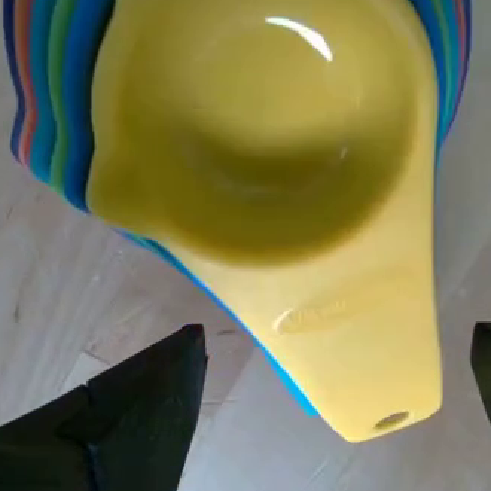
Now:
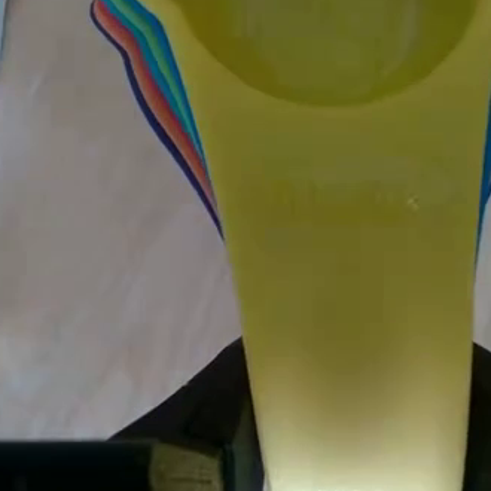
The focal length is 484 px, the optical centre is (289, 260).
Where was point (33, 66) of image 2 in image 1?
out of view
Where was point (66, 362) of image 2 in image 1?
out of view
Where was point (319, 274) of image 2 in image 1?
moved
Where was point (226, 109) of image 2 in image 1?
moved
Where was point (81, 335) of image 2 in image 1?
out of view
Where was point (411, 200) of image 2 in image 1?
moved
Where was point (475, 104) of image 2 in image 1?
moved
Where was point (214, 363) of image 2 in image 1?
on the gripper
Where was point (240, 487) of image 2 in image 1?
on the gripper
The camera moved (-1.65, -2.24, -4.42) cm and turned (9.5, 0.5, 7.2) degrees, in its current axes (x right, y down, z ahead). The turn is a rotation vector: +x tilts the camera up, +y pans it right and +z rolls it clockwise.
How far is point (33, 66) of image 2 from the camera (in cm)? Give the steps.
Match in image 1: out of view, so can't triangulate
Estimated depth ≈ 19.7 cm
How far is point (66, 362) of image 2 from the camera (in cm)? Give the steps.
Match in image 1: out of view, so can't triangulate
Estimated depth ≈ 18.9 cm
